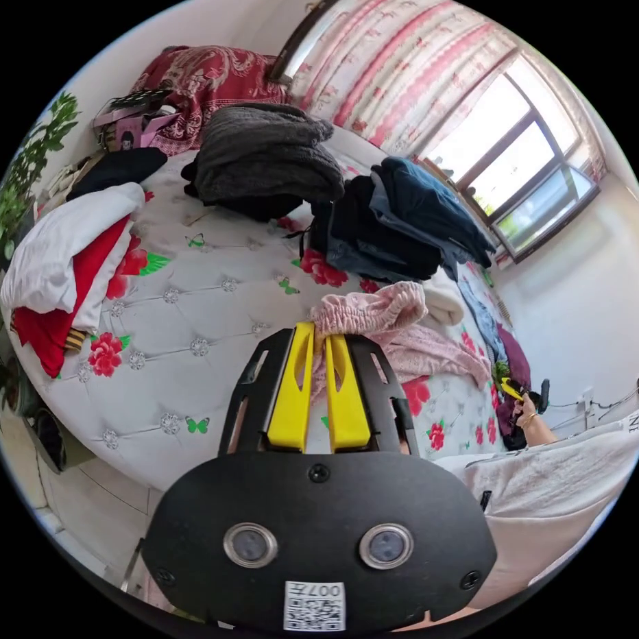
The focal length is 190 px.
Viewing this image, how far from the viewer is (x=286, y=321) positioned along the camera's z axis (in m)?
0.453

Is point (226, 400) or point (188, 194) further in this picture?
point (188, 194)

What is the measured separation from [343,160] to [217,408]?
1.957 meters

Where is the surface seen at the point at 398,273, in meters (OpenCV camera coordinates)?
(0.279, -0.166, 0.645)

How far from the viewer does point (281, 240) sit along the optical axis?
0.574 metres

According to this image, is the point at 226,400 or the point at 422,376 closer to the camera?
the point at 226,400

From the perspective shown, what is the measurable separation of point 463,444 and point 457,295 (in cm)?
62.3

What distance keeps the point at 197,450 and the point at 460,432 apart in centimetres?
82.4

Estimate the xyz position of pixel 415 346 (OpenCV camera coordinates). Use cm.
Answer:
(32.0, 8.9, 59.5)

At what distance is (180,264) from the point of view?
39.1 centimetres

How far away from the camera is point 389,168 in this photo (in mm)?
435

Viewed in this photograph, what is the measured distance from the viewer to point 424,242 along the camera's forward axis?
46.6 centimetres

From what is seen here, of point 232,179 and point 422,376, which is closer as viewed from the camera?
point 232,179

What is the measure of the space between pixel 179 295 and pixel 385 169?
641 millimetres

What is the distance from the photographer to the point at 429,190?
0.331 metres

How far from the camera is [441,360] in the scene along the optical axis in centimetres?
62.6

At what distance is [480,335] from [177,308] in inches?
59.93

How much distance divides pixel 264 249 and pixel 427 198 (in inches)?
17.56

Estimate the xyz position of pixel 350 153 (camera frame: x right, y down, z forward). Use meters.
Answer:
(0.286, -1.618, 1.470)

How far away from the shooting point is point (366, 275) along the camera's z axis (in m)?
0.678

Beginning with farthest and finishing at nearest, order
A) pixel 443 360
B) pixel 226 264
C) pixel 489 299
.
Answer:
pixel 489 299 → pixel 443 360 → pixel 226 264

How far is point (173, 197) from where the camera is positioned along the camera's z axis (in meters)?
0.465

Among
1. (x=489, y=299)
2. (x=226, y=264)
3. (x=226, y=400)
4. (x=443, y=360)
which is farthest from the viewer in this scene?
(x=489, y=299)
